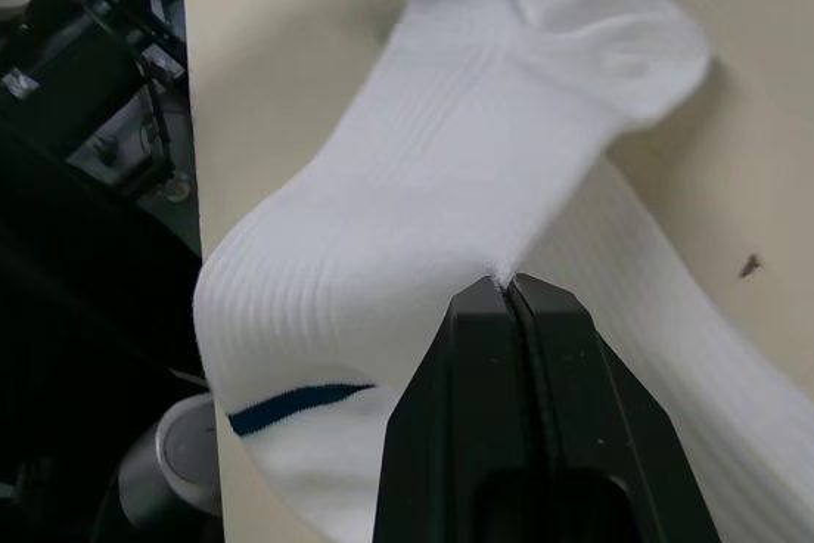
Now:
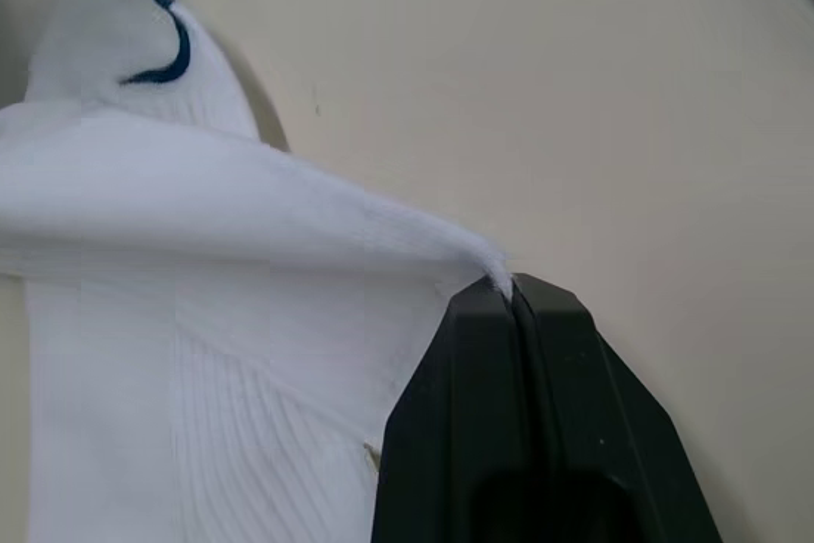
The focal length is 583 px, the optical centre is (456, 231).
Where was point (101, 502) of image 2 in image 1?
out of view
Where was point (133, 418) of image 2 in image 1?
hidden
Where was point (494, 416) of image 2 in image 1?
on the gripper
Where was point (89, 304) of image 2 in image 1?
hidden
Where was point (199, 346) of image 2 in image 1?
hidden
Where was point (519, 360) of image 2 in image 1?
on the gripper
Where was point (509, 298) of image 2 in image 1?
on the gripper
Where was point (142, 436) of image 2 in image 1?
hidden
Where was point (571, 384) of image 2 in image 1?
on the gripper
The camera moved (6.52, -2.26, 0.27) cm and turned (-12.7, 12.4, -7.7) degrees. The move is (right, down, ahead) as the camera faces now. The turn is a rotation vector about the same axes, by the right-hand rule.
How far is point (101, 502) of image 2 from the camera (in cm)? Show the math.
Match in image 1: out of view, so can't triangulate
Estimated depth ≈ 13.3 cm
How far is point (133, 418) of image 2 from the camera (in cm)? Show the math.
Match in image 1: hidden, so can't triangulate
Estimated depth ≈ 13.7 cm
